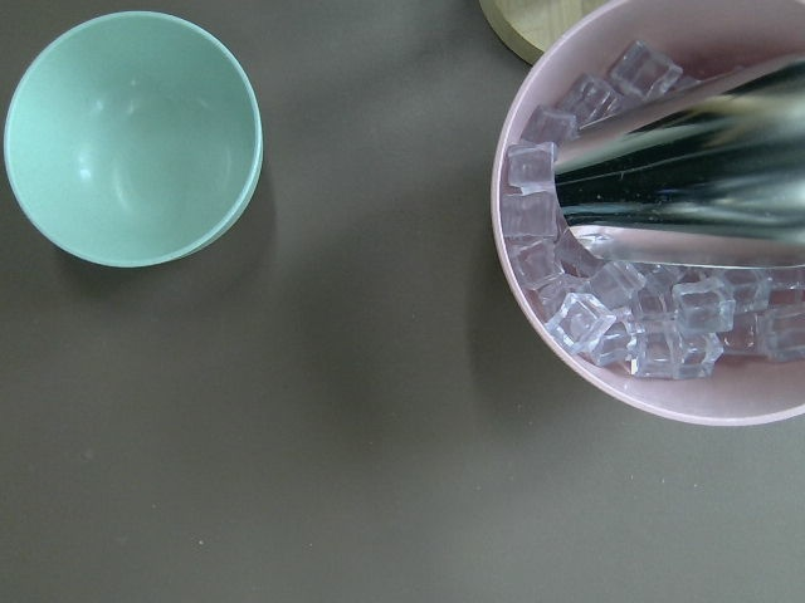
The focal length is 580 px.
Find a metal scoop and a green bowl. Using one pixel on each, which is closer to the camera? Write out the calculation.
Metal scoop: at (692, 176), depth ~ 25.3 cm
Green bowl: at (132, 141), depth ~ 34.5 cm
Comparison: 25.3 < 34.5
Answer: metal scoop
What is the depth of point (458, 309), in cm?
35.0
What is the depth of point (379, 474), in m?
0.345
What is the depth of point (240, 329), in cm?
35.0
